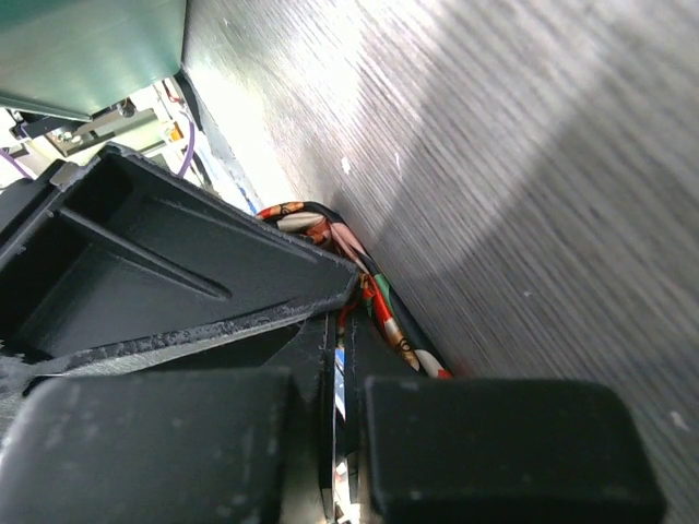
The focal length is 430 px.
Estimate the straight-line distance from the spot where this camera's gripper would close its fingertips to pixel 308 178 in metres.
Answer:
0.049

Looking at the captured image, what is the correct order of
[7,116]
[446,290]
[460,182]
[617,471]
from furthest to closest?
[7,116], [446,290], [460,182], [617,471]

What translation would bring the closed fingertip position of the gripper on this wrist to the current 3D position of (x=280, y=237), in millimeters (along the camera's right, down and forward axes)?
(-18, -25, -24)

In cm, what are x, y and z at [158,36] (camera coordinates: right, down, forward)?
(-9.4, -11.0, 20.6)

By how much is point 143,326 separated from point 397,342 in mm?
68

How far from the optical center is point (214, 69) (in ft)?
0.705

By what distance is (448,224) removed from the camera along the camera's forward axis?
75 millimetres

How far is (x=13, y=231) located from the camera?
4.85 inches

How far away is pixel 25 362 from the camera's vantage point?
0.335 feet

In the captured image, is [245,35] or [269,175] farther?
[269,175]

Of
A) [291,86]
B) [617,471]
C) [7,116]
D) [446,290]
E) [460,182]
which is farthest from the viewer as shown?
[7,116]

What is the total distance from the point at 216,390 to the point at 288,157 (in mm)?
139

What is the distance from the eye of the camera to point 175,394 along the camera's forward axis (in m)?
0.034

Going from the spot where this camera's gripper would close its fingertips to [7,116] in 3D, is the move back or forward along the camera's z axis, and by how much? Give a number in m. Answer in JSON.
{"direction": "forward", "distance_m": 0.210}

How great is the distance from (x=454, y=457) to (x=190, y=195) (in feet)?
0.388

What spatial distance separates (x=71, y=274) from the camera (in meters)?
0.120

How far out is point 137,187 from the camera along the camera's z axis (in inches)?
5.24

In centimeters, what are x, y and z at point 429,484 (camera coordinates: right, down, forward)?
(0.6, 1.7, 3.3)

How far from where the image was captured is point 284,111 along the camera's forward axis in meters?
0.135

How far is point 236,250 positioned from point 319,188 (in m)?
0.037

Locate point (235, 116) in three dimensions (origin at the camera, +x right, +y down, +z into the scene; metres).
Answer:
(-0.062, -0.077, 0.227)

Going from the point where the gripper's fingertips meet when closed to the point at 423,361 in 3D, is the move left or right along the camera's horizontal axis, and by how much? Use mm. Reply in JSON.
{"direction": "right", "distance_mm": 22}

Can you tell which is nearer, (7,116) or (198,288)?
(198,288)

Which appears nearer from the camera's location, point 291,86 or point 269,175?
point 291,86

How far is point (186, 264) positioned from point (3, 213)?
0.056m

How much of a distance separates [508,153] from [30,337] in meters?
0.122

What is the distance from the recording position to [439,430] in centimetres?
3.3
